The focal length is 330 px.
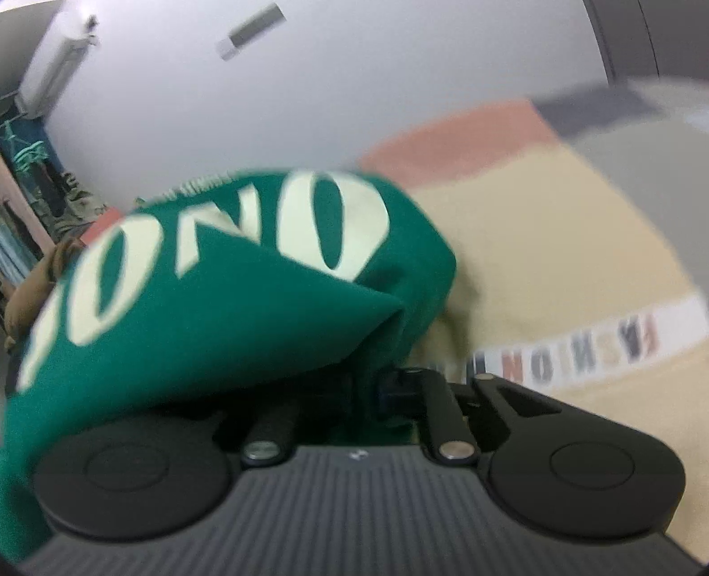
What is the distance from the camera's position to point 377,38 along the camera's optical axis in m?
1.074

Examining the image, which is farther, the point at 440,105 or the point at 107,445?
the point at 440,105

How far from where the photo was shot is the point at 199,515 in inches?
1.53

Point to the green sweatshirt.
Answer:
(212, 285)

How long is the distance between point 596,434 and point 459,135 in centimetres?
37.0

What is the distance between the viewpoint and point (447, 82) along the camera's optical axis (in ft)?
3.819

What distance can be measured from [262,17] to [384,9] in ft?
1.670

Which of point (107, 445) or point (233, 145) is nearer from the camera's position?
point (107, 445)

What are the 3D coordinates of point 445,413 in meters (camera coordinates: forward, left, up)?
(0.072, -0.021, -0.029)

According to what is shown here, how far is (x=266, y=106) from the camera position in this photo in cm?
129.2

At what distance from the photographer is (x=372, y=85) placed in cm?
120.8

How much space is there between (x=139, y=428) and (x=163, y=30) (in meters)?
1.785

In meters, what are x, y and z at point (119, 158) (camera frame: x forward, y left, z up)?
(1.464, 1.357, 0.729)

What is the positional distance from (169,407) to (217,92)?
5.246ft

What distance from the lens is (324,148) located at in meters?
1.413

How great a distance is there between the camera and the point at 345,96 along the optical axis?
1249mm

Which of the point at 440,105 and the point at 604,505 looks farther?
the point at 440,105

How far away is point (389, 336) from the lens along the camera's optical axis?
106 millimetres
